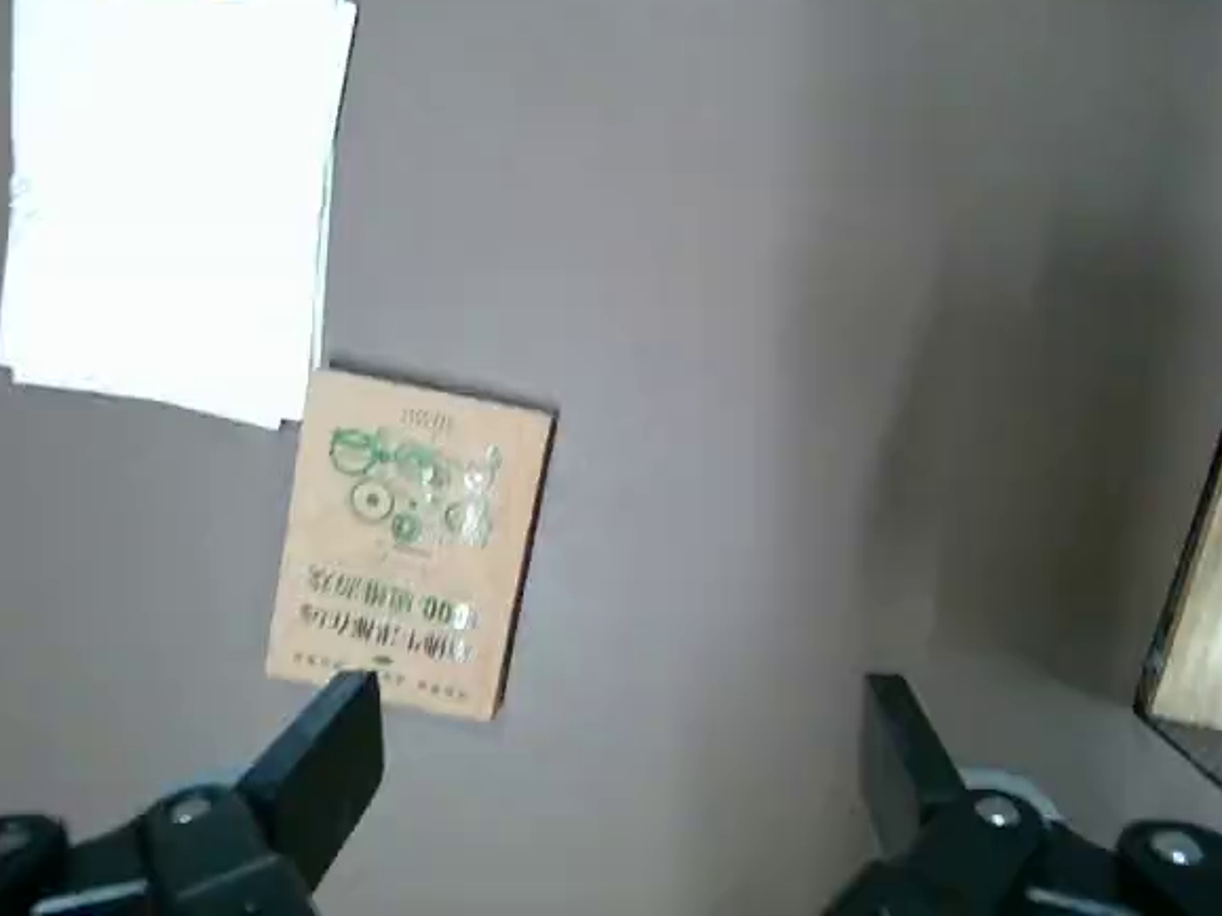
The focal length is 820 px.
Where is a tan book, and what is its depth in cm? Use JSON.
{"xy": [416, 492], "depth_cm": 57.5}
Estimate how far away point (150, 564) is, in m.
0.600
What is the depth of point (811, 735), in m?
0.611
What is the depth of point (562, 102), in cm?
55.4
